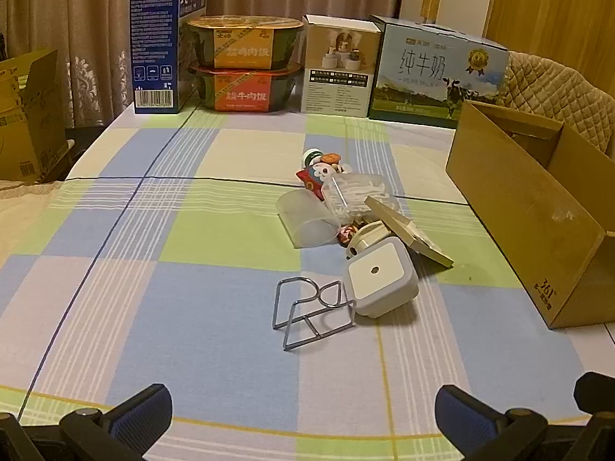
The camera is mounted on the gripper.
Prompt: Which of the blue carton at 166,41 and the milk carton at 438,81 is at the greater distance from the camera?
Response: the milk carton

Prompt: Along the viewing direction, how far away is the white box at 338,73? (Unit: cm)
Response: roughly 64.7 centimetres

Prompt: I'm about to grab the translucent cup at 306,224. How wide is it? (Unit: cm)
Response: roughly 5.1 centimetres

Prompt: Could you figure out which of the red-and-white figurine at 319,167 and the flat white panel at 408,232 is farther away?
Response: the red-and-white figurine

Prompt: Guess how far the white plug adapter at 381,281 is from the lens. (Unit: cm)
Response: roughly 33.5 centimetres

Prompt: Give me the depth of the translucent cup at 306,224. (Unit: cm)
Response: roughly 42.7 centimetres

